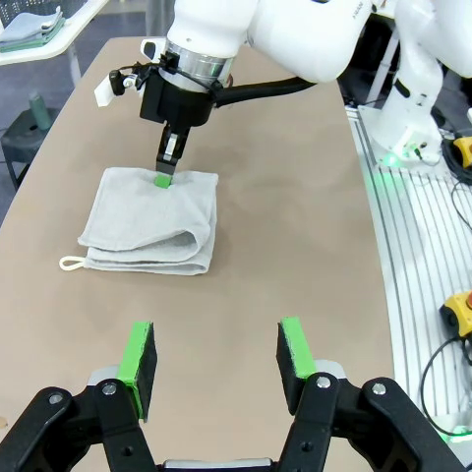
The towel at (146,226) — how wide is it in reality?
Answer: approx. 8 inches
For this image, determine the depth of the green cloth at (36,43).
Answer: approx. 33 inches
